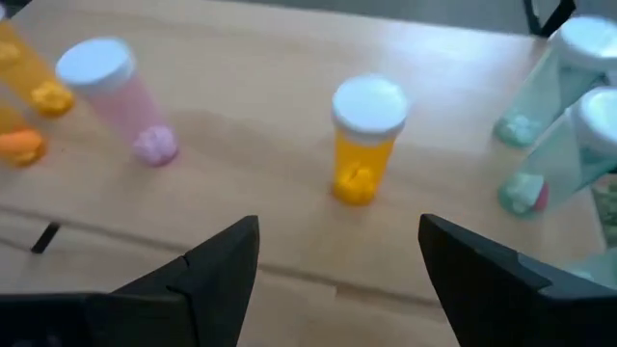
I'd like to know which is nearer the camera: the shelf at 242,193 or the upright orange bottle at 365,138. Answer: the upright orange bottle
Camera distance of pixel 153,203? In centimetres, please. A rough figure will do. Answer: 16 centimetres
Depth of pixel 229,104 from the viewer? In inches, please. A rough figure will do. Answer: 8 inches
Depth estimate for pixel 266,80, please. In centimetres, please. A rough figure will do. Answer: 20 centimetres
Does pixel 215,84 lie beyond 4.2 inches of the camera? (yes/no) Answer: yes
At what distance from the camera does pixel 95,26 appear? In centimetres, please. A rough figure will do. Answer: 23 centimetres
